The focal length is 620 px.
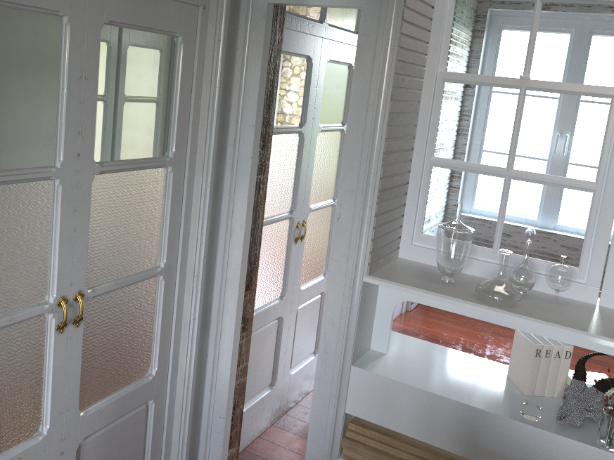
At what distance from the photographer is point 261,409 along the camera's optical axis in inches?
131

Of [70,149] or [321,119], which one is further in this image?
[321,119]

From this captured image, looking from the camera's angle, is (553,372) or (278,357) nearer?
(553,372)

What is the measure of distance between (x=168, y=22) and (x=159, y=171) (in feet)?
1.69

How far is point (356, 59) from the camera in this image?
2.13m

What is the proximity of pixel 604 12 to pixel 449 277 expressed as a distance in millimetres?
1046

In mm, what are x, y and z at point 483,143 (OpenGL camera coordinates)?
(661, 325, -2335)

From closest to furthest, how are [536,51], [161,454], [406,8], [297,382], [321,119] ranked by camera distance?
[406,8] < [536,51] < [161,454] < [321,119] < [297,382]

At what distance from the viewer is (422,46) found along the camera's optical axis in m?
2.27

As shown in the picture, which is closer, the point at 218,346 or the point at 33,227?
the point at 33,227

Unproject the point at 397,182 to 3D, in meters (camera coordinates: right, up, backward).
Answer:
(0.34, 0.18, -2.34)

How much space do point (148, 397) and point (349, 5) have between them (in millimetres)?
1625

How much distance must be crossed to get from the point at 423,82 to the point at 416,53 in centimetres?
15

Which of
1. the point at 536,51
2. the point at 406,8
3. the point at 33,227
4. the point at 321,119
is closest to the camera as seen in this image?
the point at 33,227

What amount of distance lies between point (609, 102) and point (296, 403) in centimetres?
242

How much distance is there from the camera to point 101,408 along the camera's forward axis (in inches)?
85.7

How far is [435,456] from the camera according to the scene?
2262 mm

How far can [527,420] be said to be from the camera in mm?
2107

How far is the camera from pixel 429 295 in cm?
216

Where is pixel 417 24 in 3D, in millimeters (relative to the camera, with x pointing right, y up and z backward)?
(393, 729, -2176)

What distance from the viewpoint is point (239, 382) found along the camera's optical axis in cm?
279

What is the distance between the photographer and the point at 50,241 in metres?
1.82

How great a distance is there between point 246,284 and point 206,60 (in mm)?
959
